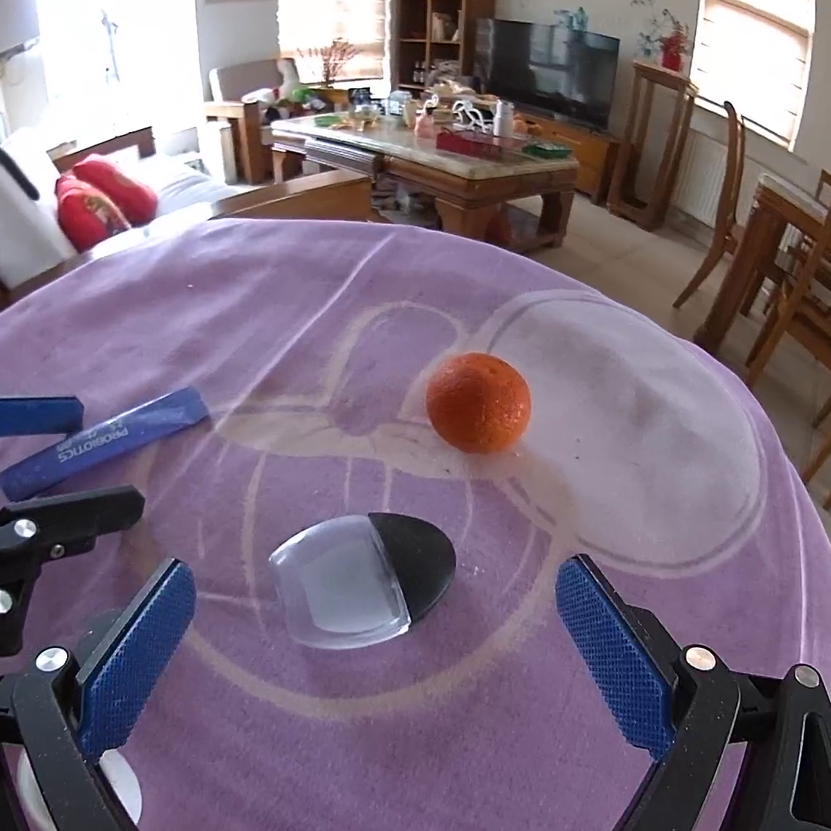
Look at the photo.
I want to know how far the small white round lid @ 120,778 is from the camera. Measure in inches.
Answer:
3.4 inches.
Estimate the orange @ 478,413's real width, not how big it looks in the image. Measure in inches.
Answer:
1.5 inches.
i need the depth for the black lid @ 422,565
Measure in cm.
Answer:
12.9 centimetres.
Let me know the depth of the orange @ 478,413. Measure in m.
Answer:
0.150 metres.
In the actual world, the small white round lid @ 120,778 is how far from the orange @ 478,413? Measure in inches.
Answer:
6.4 inches.
